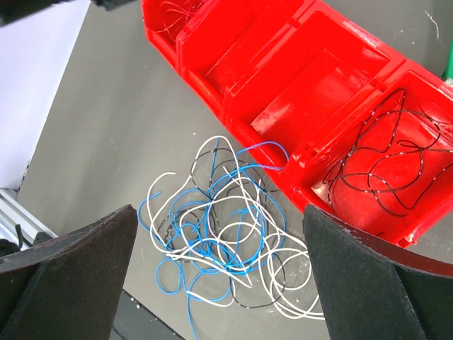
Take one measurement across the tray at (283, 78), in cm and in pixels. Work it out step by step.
True span ≈ 17.9 cm
Edge pixels: (261, 164), (349, 21)
Apparent span = √((349 − 261)² + (164 − 21)²) = 168 px
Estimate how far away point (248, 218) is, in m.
0.39
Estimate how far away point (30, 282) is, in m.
0.07
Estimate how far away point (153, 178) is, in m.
0.47
